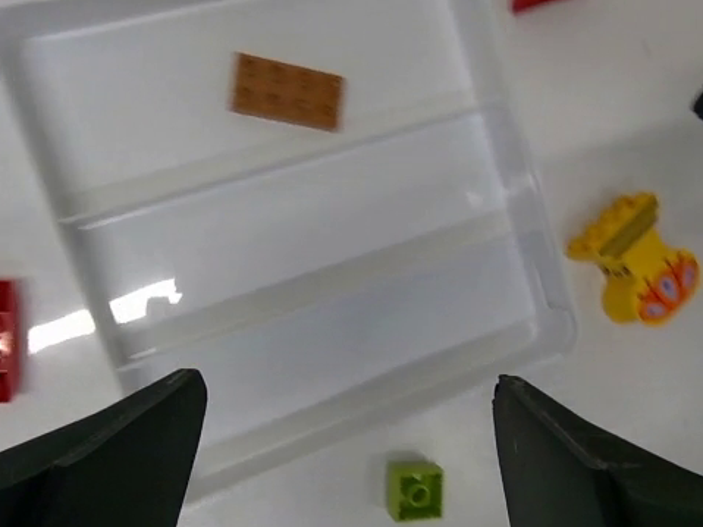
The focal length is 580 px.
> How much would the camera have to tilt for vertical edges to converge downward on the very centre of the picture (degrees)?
About 15 degrees
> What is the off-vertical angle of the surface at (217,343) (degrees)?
About 88 degrees
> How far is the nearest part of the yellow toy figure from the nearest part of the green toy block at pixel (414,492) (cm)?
About 16 centimetres
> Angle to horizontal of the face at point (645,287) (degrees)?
About 5 degrees
